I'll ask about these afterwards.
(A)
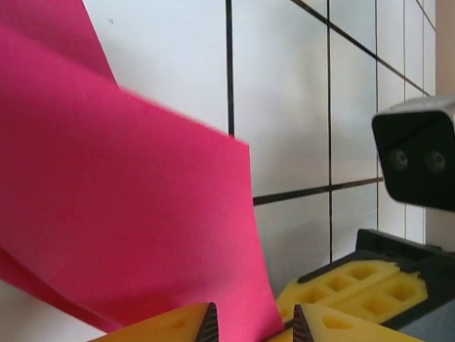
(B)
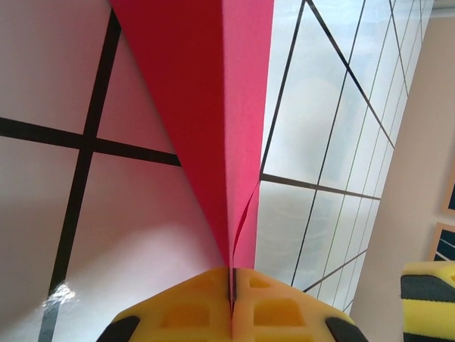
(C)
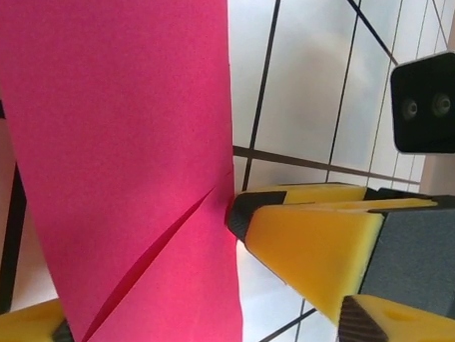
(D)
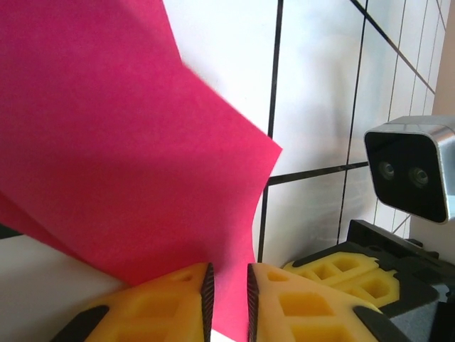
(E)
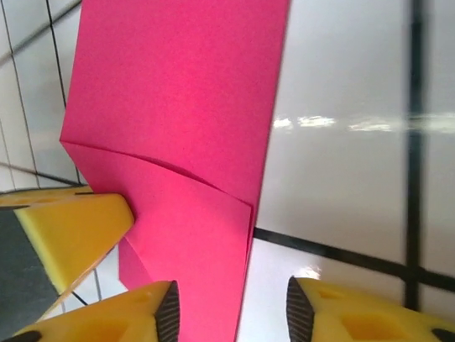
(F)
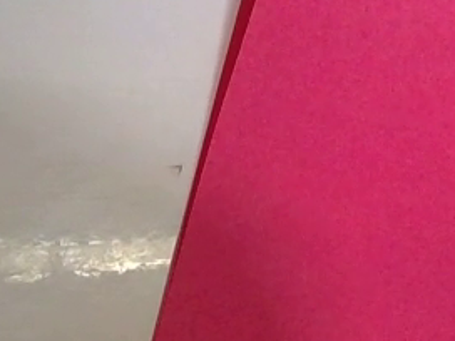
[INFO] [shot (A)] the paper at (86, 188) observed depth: 0.101m.
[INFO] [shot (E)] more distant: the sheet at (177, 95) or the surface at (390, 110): The sheet at (177, 95).
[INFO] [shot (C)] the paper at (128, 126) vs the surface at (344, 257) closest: The paper at (128, 126).
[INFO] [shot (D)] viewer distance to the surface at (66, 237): 0.061m.
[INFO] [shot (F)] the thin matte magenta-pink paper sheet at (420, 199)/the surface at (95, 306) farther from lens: The thin matte magenta-pink paper sheet at (420, 199).
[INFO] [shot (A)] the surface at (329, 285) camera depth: 0.147m.
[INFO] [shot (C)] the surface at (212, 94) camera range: 0.125m.
